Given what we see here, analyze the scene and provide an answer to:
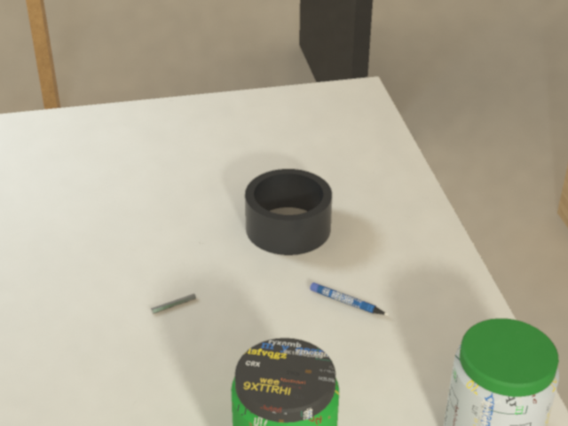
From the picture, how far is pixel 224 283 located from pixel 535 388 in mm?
363

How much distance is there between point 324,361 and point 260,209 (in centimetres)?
30.6

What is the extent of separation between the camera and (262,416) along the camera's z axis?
28.06 inches

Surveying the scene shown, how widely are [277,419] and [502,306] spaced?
0.352 meters

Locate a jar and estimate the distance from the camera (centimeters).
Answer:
(502,375), 75.1 centimeters

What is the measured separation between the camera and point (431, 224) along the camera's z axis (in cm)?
107.7

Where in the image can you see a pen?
(346, 299)

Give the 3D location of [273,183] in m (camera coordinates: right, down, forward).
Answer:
(-0.012, -0.033, 1.076)

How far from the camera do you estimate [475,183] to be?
2.532 meters

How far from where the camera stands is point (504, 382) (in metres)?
0.746

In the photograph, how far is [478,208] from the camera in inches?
96.29

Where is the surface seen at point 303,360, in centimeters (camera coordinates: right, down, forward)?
(1.5, 11.5, 74.3)

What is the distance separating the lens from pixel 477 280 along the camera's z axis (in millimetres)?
1003

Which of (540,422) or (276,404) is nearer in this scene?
(276,404)

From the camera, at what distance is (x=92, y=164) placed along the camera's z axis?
1169mm

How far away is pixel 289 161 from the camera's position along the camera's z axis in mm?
1177

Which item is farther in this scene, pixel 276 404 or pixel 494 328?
pixel 494 328

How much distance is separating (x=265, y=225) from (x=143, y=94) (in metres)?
1.954

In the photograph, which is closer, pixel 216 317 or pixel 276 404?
pixel 276 404
